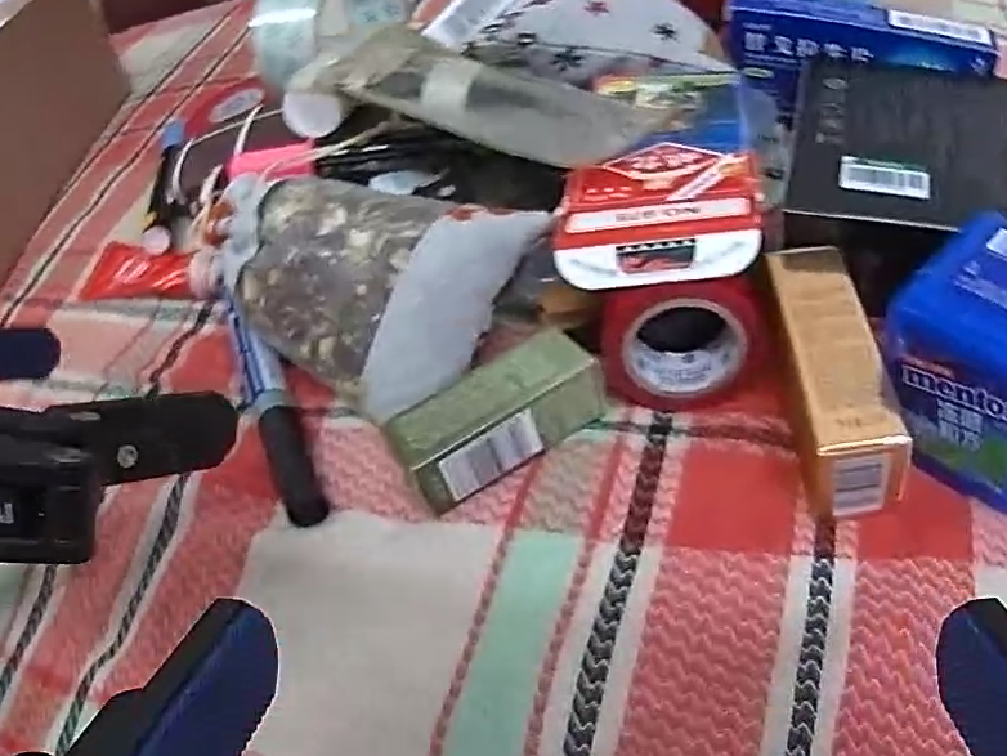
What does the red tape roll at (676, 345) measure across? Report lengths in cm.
4.7 centimeters
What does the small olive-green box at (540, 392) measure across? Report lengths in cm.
3.0 centimeters
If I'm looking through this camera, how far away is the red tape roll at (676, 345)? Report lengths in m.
0.234 meters
